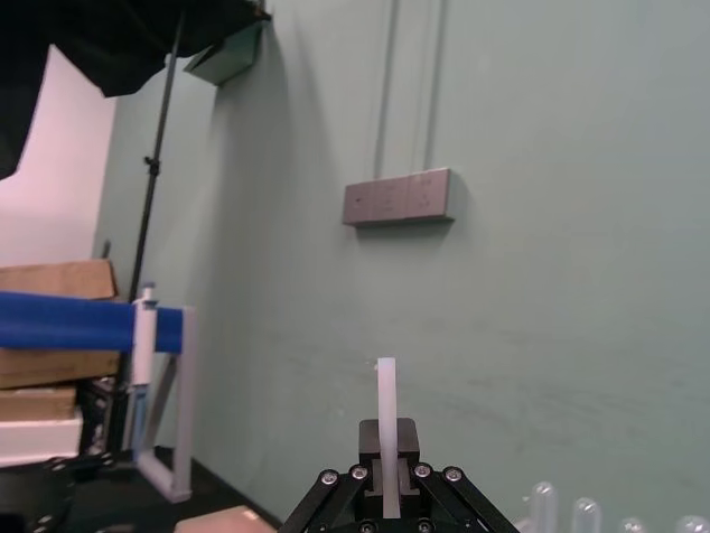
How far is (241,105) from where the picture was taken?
4.677 ft

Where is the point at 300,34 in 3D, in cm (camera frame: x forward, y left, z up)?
(124.4, 15.2, 65.3)

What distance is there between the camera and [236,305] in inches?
50.09

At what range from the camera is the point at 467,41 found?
83.5 cm

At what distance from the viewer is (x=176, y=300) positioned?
1560mm

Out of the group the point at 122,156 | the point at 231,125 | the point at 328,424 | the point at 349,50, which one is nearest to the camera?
the point at 328,424

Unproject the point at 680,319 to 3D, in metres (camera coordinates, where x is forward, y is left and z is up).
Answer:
(0.543, -0.409, -0.067)

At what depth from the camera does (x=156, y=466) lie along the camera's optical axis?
69.5 cm

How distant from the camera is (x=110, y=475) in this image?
0.434 meters

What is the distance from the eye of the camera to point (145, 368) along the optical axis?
60.6 cm

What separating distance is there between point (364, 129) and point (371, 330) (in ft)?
1.490

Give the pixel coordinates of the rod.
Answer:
(386, 390)

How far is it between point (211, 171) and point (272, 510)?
106.0cm

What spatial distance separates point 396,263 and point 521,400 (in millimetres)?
345

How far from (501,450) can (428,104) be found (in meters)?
0.649

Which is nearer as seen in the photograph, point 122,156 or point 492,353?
point 492,353

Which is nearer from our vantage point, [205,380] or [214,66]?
[205,380]

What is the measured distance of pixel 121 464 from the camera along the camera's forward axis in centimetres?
44.3
